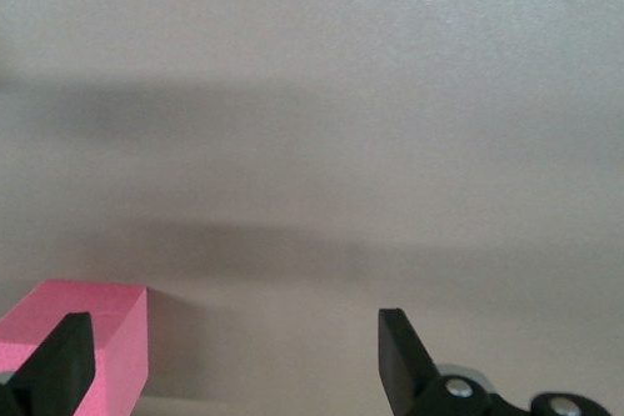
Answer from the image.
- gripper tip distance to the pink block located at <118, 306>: 0.116 metres.
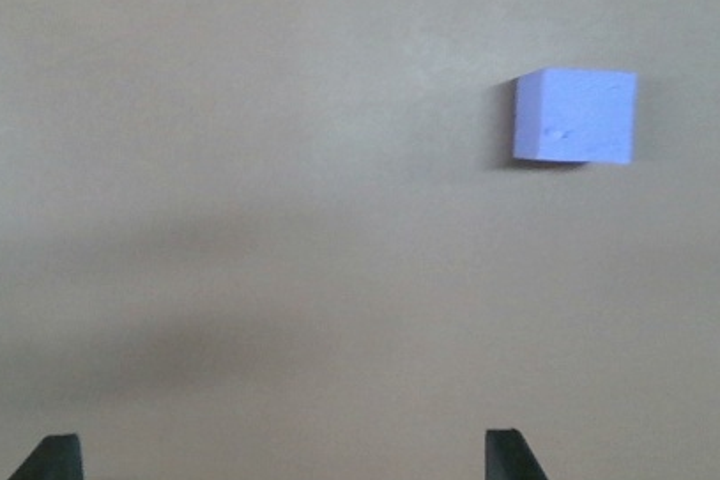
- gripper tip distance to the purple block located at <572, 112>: 0.339 metres.
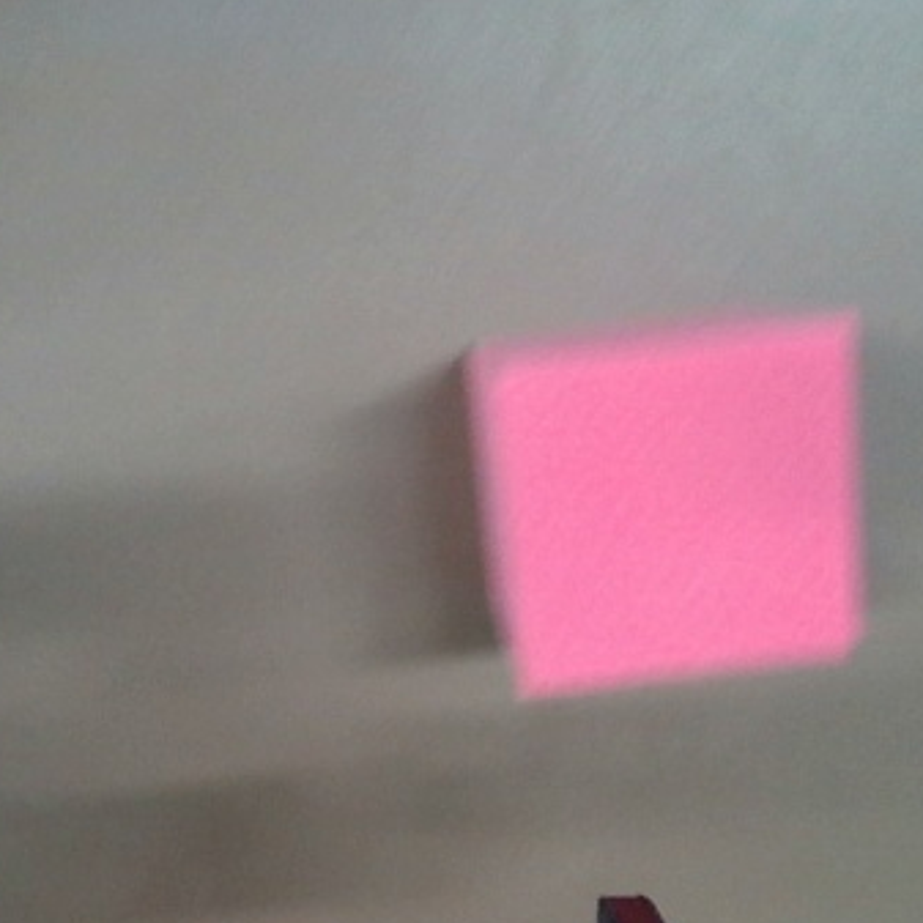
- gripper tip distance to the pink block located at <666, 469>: 0.097 metres.
